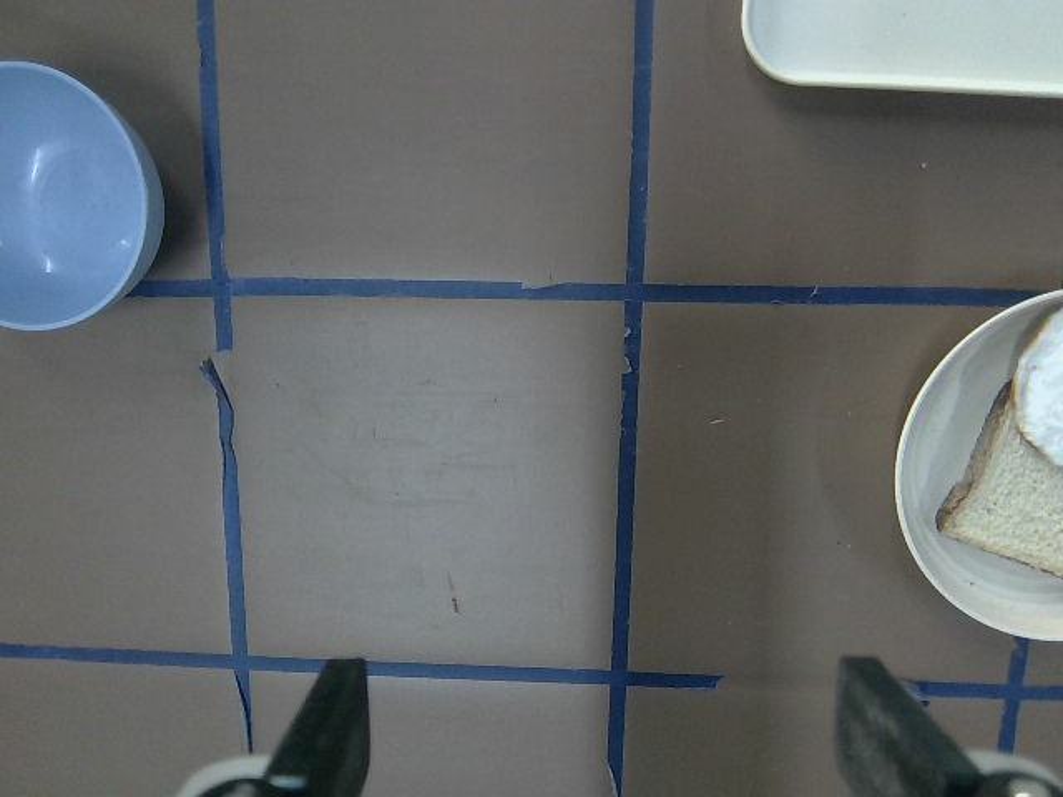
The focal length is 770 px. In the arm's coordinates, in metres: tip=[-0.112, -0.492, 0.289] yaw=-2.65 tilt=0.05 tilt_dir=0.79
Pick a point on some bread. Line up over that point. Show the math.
Bread: at (1005, 507)
Where the gripper would land: (584, 434)
Error right in the picture ≈ 0.236 m
Error up in the picture ≈ -0.041 m
Picture right, in the arm's axes = (cos(yaw), sin(yaw)) = (cos(-2.65), sin(-2.65)) = (-0.882, -0.472)
Picture up, in the arm's axes = (-sin(yaw), cos(yaw)) = (0.472, -0.882)
Move = error right × picture right + error up × picture up = 0.236 × (-0.882, -0.472) + (-0.041) × (0.472, -0.882) = (-0.228, -0.075) m
New position = tip + move = (-0.112, -0.492) + (-0.228, -0.075) = (-0.340, -0.567) m
Length of the move = √((-0.228)² + (-0.075)²) = 0.240 m
Lined up to begin with (within 0.02 m)? 0.240 ≥ 0.02, so no
